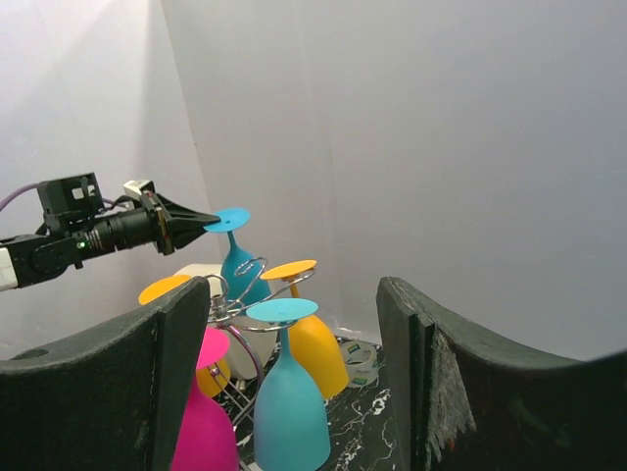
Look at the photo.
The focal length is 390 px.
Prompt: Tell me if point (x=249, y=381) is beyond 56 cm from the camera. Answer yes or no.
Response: Yes.

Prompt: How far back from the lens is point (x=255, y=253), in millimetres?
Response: 1084 mm.

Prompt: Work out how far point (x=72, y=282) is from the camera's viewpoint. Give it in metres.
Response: 0.825 m.

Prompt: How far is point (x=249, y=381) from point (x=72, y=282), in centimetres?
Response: 43.6 cm.

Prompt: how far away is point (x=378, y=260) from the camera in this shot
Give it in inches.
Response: 34.4 in.

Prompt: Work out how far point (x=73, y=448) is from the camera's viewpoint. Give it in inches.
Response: 2.5 in.

